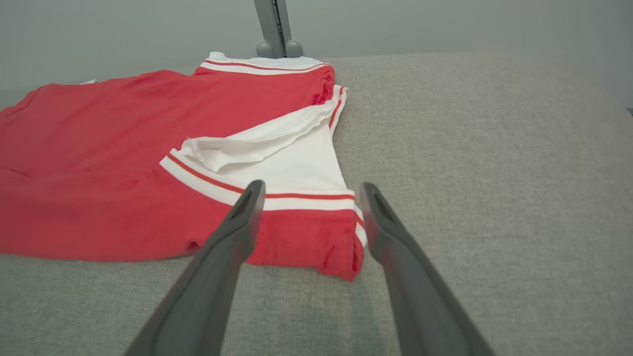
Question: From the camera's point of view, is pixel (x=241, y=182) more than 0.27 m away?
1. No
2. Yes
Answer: 1. No

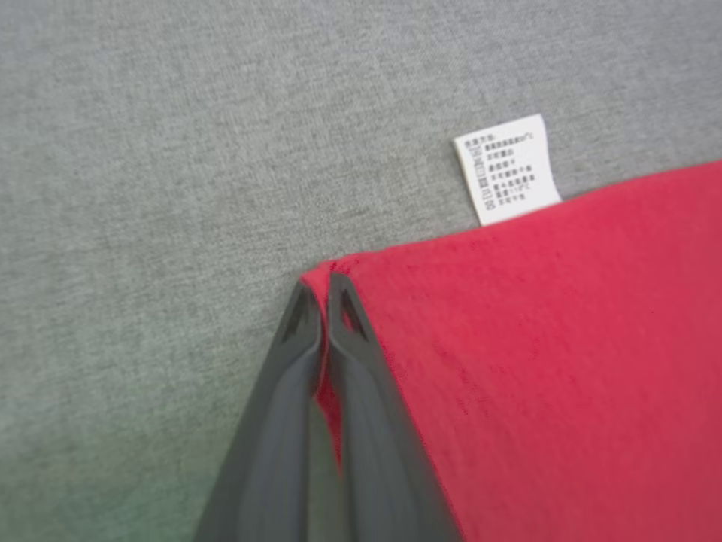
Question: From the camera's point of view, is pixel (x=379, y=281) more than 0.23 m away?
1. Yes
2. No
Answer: 2. No

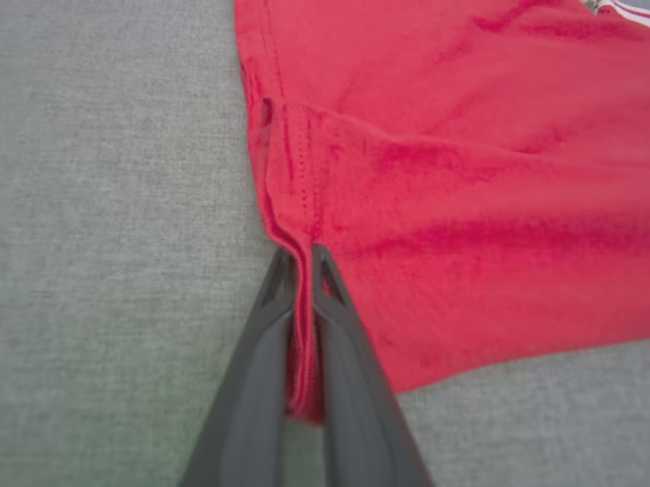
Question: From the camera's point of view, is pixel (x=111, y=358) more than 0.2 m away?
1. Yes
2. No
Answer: 2. No

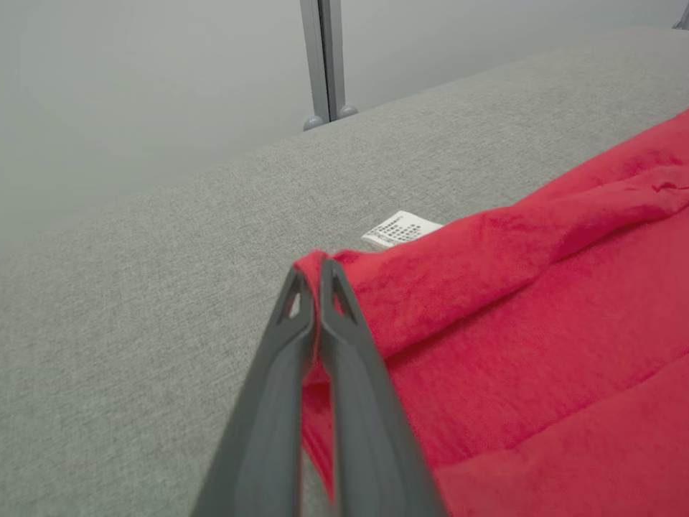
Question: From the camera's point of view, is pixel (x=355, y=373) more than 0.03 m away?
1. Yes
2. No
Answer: 1. Yes

